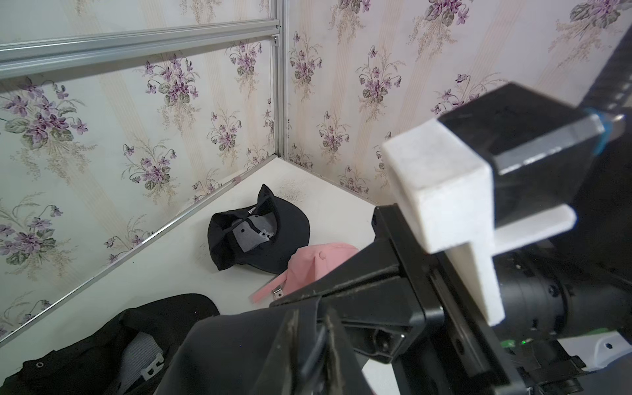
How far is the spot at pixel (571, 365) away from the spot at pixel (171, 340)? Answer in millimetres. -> around 594 millimetres
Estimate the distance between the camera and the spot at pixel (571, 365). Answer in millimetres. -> around 295 millimetres
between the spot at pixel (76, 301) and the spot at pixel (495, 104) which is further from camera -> the spot at pixel (76, 301)
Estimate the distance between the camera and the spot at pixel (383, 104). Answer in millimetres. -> around 621 millimetres
